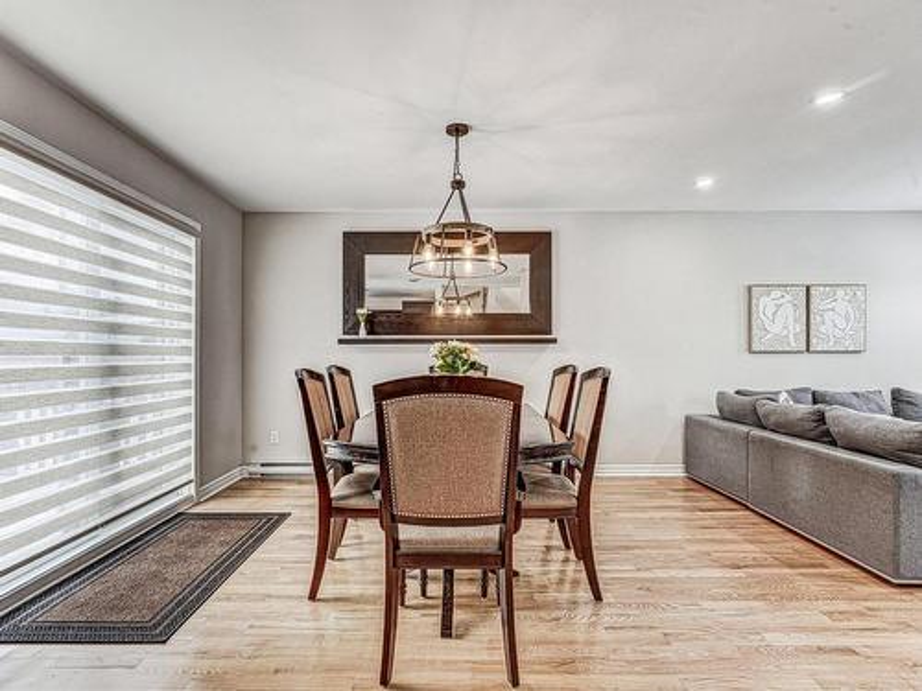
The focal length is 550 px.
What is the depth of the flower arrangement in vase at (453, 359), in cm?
343.2
